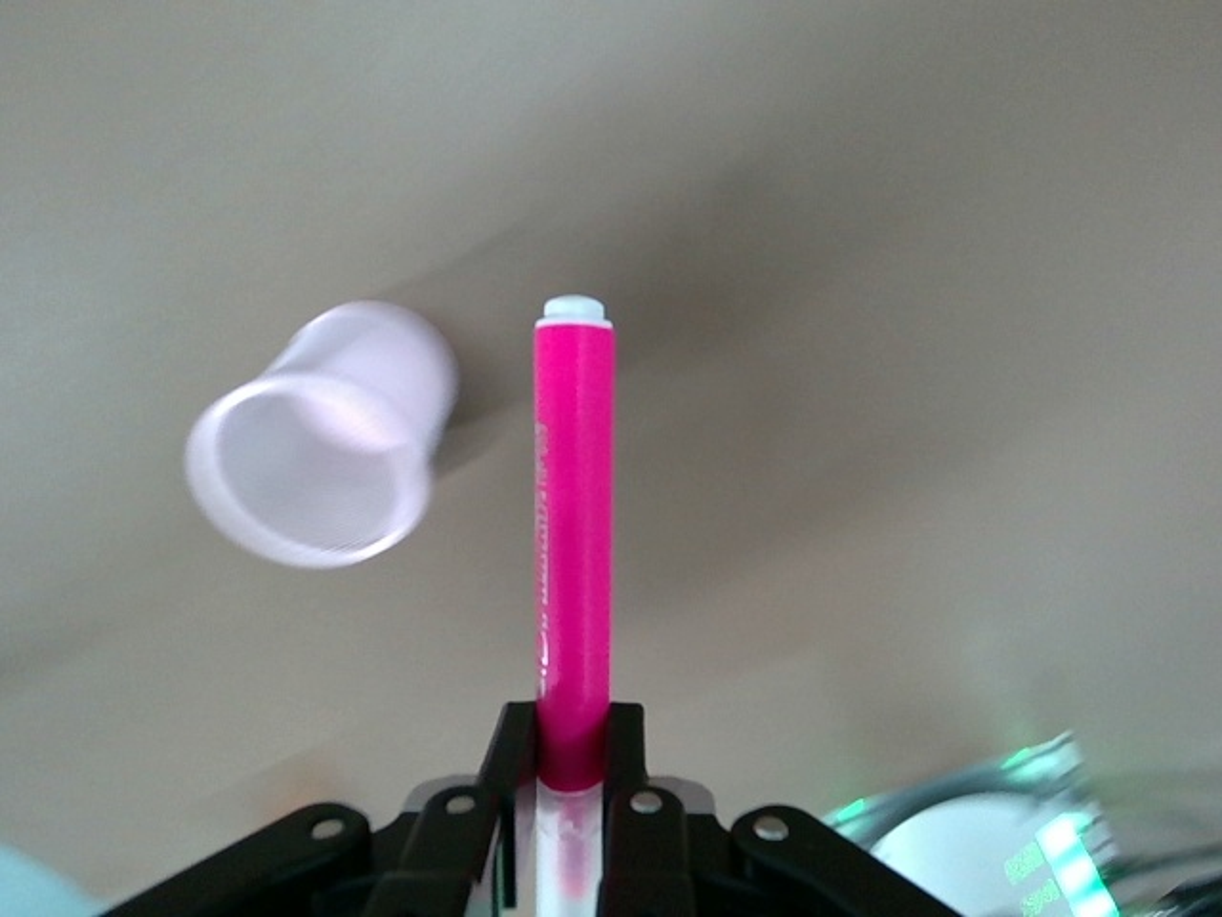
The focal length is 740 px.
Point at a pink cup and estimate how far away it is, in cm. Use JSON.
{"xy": [314, 461], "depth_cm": 36.8}
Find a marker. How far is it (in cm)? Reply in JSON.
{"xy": [571, 518], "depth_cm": 13.6}
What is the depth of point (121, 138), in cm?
31.9
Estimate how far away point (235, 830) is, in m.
0.596
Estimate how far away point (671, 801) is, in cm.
11.9
